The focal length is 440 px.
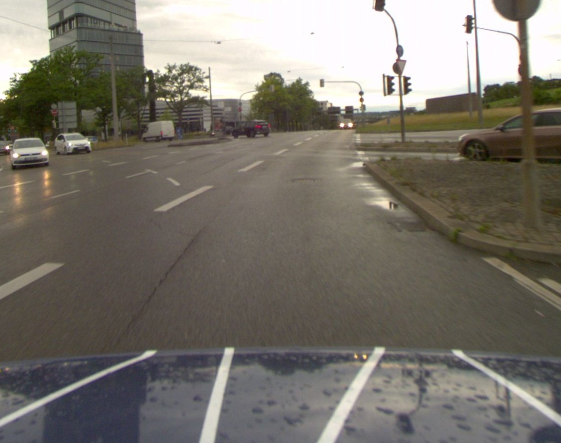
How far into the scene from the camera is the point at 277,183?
11.4m

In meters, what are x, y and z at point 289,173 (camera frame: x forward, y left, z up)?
(13.20, -0.17, 1.44)

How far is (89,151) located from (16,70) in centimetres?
5420

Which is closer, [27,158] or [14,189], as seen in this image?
[14,189]

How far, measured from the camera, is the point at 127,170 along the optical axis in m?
15.7

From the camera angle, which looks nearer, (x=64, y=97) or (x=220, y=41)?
(x=220, y=41)

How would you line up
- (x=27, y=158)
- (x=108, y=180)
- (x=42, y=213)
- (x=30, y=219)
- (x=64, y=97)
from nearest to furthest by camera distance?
(x=30, y=219) → (x=42, y=213) → (x=108, y=180) → (x=27, y=158) → (x=64, y=97)

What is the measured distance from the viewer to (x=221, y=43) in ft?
140

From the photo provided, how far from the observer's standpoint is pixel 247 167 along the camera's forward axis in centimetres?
1502

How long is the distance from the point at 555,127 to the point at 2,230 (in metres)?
12.5

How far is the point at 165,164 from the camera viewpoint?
1775cm

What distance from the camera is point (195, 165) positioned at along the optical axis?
16.5 metres

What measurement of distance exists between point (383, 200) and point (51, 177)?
12.0 meters

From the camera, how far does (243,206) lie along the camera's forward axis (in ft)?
28.2

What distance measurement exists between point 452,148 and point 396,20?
660 cm

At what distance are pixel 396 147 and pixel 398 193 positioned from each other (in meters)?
10.9

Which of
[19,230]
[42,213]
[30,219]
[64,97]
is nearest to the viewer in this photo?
[19,230]

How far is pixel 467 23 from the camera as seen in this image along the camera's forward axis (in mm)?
24477

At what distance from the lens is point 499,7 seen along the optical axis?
4967 mm

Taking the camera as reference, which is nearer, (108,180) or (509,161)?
(509,161)

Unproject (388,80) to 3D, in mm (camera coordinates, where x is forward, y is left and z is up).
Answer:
(19341, -4655, 6215)

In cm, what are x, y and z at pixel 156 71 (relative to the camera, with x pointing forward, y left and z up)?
(6582, 2001, 2349)

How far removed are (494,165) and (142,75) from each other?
68825mm
